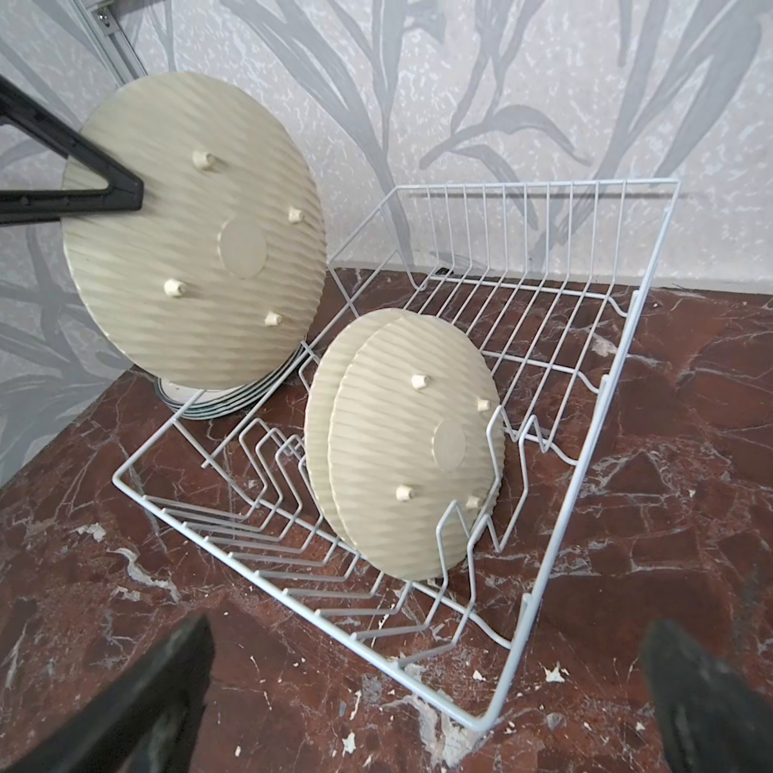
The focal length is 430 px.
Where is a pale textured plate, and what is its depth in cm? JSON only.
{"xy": [211, 234], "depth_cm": 26.0}
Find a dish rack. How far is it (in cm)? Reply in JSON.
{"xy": [529, 261], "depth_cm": 59.4}
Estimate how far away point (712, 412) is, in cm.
37.7
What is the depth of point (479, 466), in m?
0.338
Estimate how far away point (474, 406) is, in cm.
33.8
